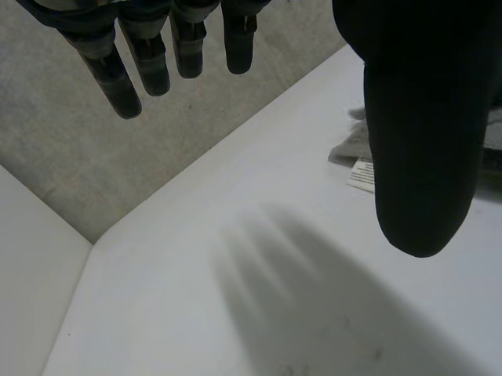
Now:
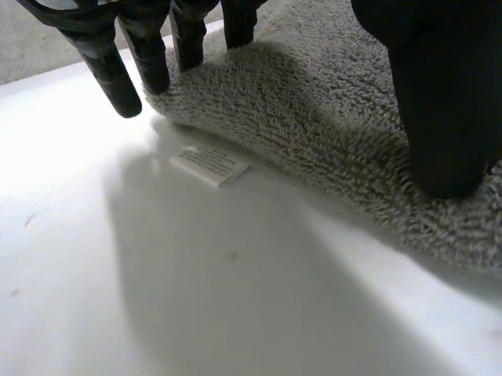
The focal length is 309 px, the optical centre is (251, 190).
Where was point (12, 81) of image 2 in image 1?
[208, 150]
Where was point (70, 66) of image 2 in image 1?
[244, 123]
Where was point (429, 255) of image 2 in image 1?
out of view
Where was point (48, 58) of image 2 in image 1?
[227, 124]
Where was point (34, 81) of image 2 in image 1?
[228, 143]
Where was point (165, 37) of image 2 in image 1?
[305, 77]
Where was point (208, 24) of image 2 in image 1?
[335, 54]
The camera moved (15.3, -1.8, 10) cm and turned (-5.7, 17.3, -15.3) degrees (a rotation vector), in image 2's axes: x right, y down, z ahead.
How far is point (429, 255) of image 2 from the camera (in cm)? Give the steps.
Same point in image 1: out of view, so can't triangulate
Estimated depth: about 18.5 cm
